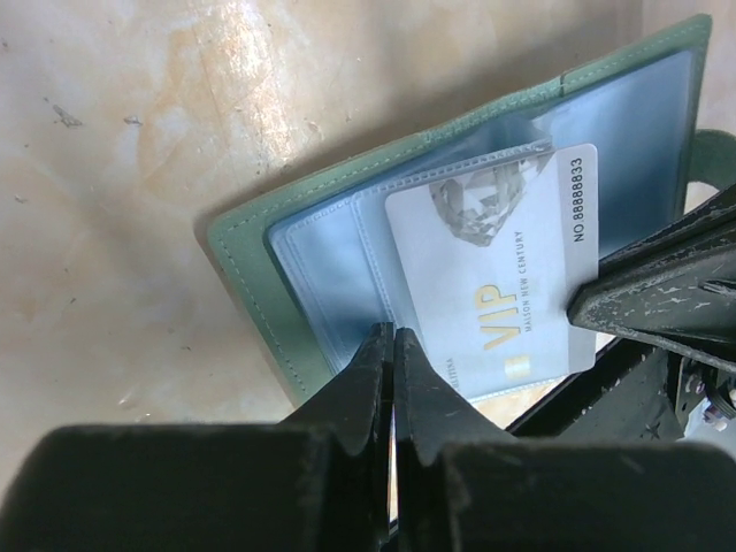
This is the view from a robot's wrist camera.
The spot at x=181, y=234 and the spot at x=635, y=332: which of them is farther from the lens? the spot at x=635, y=332
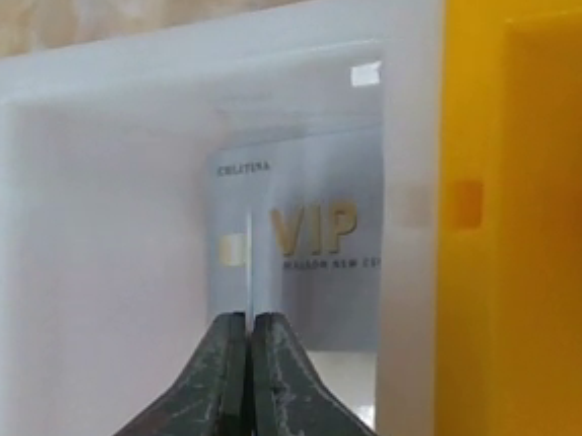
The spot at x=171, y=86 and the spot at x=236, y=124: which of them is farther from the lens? the spot at x=236, y=124
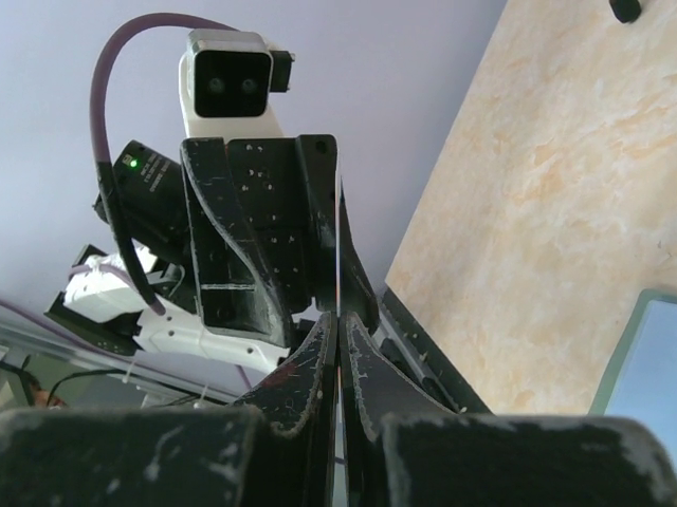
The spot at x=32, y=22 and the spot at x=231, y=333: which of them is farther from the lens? the spot at x=32, y=22
